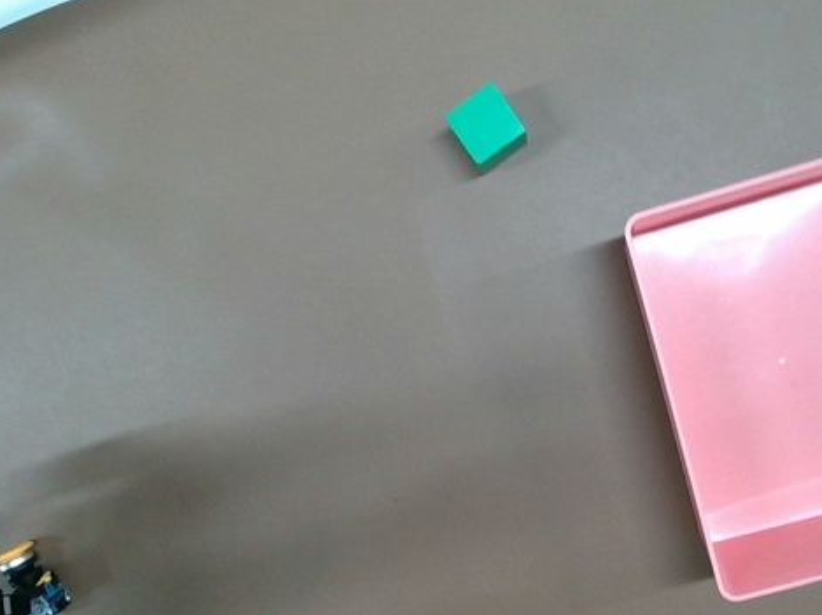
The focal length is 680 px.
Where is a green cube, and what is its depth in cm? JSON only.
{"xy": [484, 123], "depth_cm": 55.3}
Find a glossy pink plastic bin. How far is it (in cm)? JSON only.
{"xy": [808, 298], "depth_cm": 60.8}
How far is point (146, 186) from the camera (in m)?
0.622
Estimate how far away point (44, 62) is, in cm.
60.9
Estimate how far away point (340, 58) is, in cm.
59.7
